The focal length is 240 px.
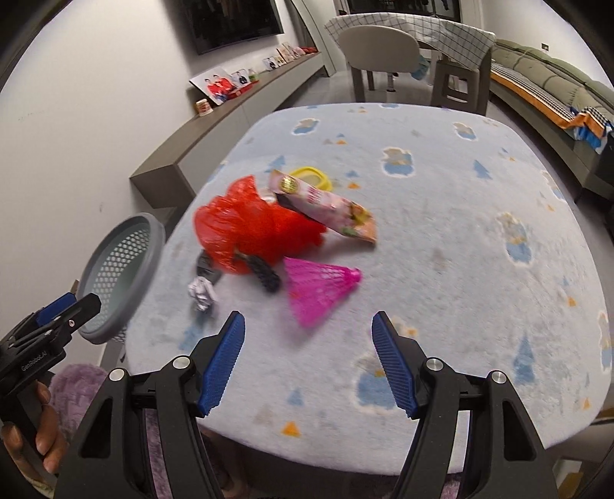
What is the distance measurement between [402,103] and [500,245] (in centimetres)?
205.1

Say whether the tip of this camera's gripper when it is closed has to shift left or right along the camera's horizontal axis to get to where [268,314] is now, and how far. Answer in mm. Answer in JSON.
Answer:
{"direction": "left", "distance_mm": 41}

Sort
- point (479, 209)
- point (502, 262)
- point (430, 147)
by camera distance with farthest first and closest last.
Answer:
1. point (430, 147)
2. point (479, 209)
3. point (502, 262)

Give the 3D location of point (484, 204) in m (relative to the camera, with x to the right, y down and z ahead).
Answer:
(0.243, -0.080, 0.253)

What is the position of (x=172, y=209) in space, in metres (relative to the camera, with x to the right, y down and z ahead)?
(-0.670, -0.260, 1.012)

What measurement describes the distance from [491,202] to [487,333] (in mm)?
195

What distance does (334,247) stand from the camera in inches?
10.31

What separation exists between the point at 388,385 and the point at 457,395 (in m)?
0.131

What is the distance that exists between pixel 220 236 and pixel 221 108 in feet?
3.478

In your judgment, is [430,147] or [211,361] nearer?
[211,361]

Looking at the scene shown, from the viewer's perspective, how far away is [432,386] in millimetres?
64

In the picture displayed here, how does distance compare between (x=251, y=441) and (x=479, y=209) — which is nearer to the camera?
(x=251, y=441)

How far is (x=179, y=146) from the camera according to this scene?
0.749m

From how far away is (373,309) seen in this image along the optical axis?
8.39 inches

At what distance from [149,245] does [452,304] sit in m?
0.406

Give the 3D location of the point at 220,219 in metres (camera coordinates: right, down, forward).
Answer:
(-0.102, -0.050, 0.259)

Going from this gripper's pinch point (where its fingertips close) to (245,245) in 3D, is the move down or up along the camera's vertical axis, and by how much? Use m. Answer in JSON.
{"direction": "up", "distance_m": 0.056}

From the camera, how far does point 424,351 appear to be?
18.0 cm

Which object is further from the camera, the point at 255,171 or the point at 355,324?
the point at 255,171

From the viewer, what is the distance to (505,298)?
0.595 feet

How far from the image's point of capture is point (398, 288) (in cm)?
22.0

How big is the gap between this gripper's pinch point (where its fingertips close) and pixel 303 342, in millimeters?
88

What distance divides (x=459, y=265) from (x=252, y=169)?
357 millimetres

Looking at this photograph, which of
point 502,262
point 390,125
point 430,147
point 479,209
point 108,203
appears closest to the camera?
point 502,262

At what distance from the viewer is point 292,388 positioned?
0.610 feet

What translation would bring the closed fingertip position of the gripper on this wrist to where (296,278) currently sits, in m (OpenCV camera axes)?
(-0.012, -0.022, 0.080)

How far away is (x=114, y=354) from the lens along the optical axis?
2.261ft
